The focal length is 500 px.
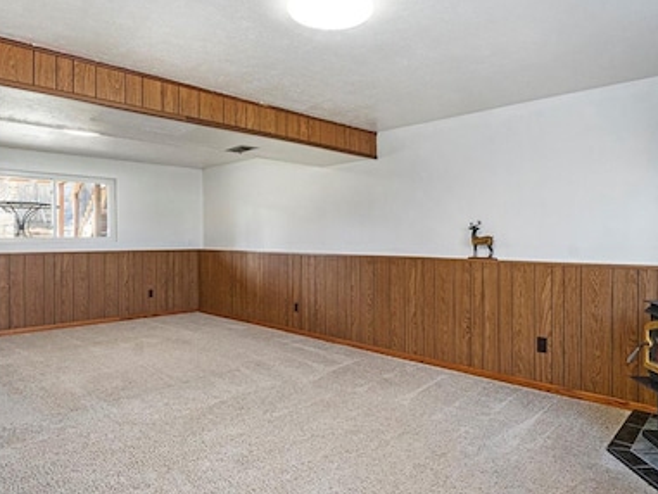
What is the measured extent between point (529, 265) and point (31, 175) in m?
5.85

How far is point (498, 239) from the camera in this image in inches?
165

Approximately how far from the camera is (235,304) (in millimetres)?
7004

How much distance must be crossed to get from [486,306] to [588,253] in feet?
3.09

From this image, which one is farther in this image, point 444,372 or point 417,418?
point 444,372

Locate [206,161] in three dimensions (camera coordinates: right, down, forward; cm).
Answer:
(-171, -120, 702)

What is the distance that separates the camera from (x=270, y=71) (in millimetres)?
3237

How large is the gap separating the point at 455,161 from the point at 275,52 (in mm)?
2155

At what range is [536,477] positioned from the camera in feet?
8.30

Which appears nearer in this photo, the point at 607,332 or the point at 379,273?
the point at 607,332

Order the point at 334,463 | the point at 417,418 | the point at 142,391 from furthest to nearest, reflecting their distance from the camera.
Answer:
1. the point at 142,391
2. the point at 417,418
3. the point at 334,463

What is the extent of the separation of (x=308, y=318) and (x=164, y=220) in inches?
116

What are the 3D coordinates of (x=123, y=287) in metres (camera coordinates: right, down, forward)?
(-2.81, 0.55, 7.01)

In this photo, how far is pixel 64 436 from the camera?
3068 millimetres

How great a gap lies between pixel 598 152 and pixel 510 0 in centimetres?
185

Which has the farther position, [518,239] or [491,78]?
[518,239]

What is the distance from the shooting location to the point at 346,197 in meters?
5.48

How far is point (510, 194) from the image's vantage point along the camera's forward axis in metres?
4.10

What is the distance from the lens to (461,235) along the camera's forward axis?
14.6 ft

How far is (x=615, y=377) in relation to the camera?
357 cm

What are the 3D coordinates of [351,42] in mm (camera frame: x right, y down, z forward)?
(126, -1133, 2729)

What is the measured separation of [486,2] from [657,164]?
1.94 m

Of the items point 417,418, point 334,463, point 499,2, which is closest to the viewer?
point 499,2
